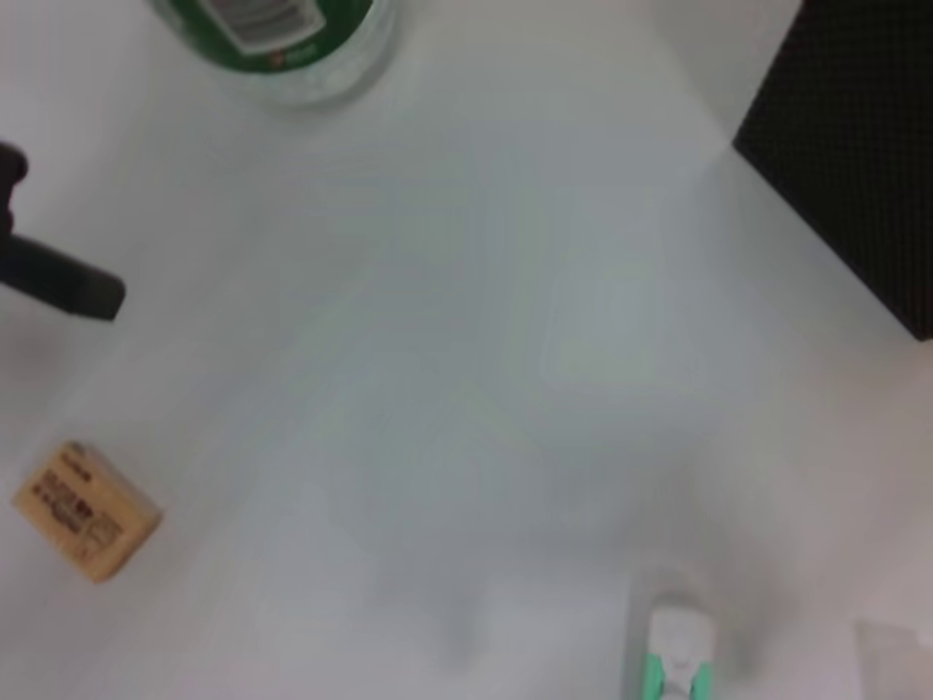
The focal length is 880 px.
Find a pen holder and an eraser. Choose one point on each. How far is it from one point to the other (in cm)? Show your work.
Pen holder: at (862, 146), depth ≈ 18.1 cm
Eraser: at (89, 511), depth ≈ 23.0 cm
Gap across the image ≈ 19.7 cm
Depth gap = 23.0 - 18.1 = 4.9 cm
Total distance = √(gap across the image² + depth gap²) = √(19.7² + 4.9²) = 20.3 cm
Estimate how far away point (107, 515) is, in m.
0.230
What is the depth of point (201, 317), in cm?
24.5
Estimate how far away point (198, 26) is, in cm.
19.8
